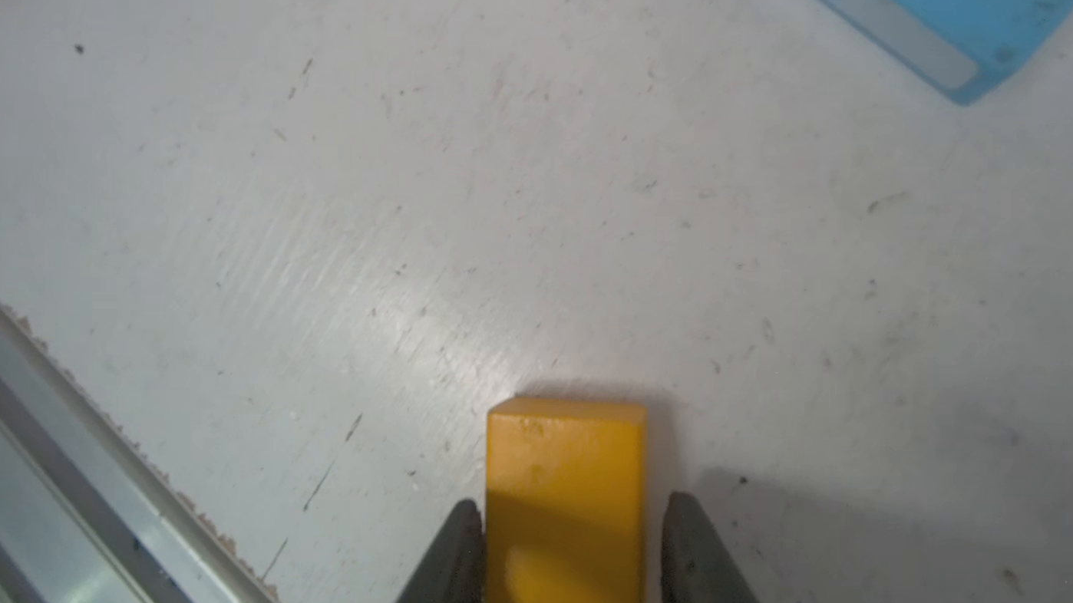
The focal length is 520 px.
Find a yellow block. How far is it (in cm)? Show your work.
Location: (563, 469)
Edge pixels: (486, 534), (642, 536)
Span in the image = √((642 − 486)² + (536 − 534)²) = 156 px
Real span ≈ 2.4 cm
Distance = focal length × real span / span in the image = 520 × 2.4 / 156 = 8.0 cm
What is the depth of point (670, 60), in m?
0.105
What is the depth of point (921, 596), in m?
0.085
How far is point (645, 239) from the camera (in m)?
0.102
